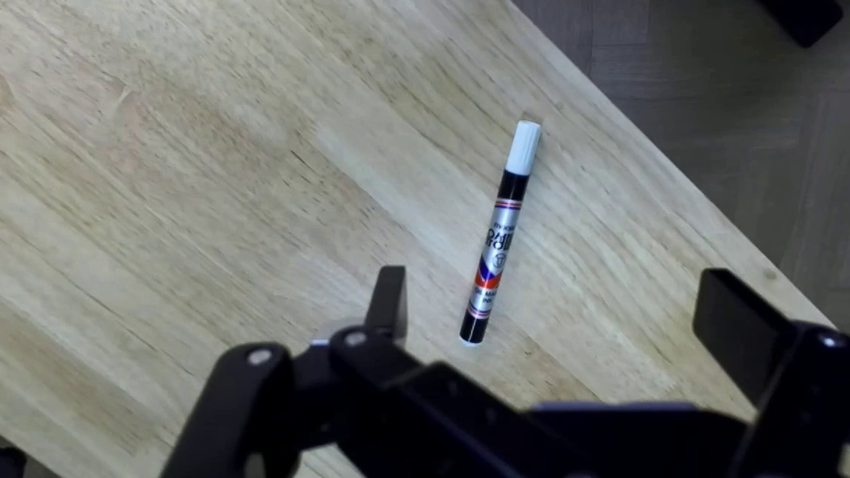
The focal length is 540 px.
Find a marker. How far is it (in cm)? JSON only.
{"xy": [497, 238], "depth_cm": 31.9}
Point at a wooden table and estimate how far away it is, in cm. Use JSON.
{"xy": [221, 197], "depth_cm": 34.6}
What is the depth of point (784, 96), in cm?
95.5
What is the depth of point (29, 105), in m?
0.34
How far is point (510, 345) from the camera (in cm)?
35.9
